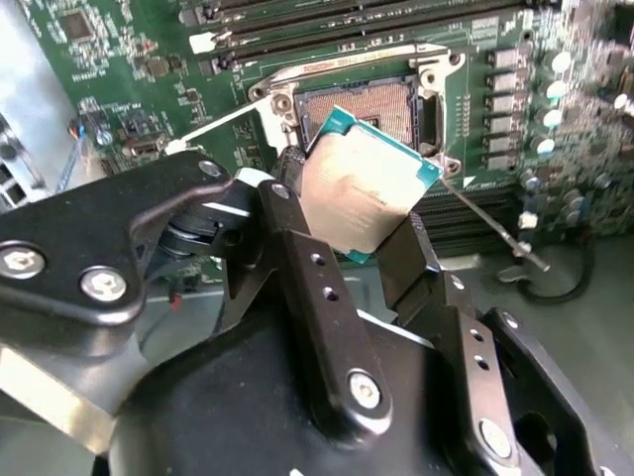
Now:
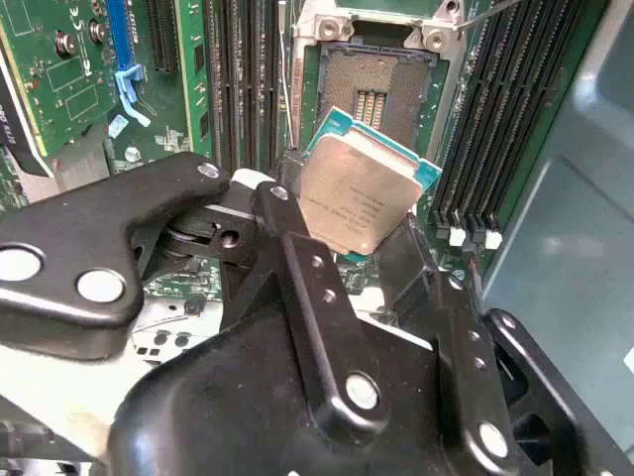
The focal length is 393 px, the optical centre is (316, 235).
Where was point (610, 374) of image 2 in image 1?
hidden
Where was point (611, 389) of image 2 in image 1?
hidden
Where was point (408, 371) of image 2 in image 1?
on the gripper
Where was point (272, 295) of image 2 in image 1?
on the gripper
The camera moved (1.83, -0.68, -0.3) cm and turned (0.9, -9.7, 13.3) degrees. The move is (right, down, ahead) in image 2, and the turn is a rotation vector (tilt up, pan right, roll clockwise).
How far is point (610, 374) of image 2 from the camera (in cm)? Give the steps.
Same point in image 1: hidden, so can't triangulate
Depth: about 33.3 cm
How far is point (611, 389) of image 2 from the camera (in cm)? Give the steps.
Same point in image 1: hidden, so can't triangulate
Depth: about 34.1 cm
